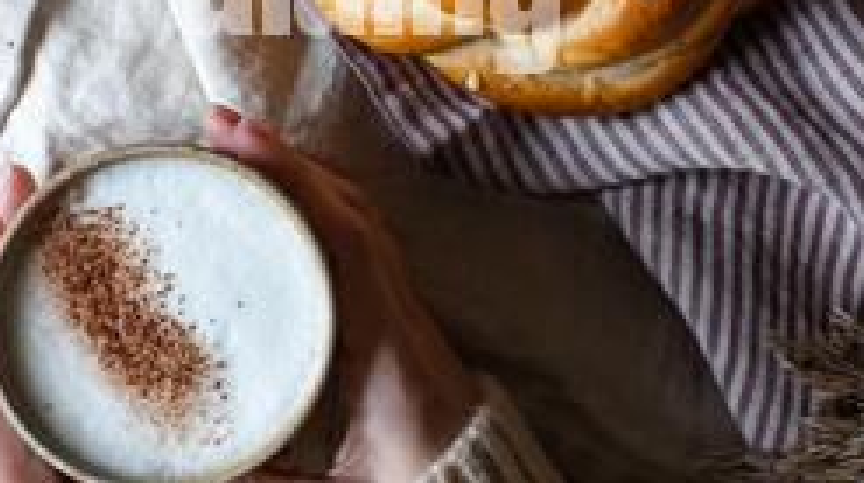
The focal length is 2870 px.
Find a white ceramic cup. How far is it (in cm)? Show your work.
Pixel: (211, 295)
Opposite edges: (26, 439), (299, 215)
Size in pixels = sqrt((299 - 26)^2 + (439 - 215)^2) = 353 px
Physical size ≈ 10.5 cm
Distance from the camera = focal length * physical size / size in pixels = 2870 * 10.5 / 353 = 85.4 cm
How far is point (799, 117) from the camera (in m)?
0.920
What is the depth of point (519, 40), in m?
0.899
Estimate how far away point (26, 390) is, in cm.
85.6
